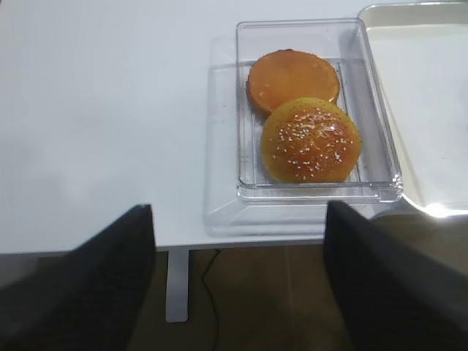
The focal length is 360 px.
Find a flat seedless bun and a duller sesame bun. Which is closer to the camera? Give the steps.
Flat seedless bun: pixel (292, 80), depth ≈ 37.5 cm
Duller sesame bun: pixel (311, 141), depth ≈ 29.8 cm
Compare the depths: 29.8 < 37.5
Closer: duller sesame bun
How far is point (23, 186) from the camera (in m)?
0.357
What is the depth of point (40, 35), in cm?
46.0
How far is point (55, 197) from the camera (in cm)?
35.0
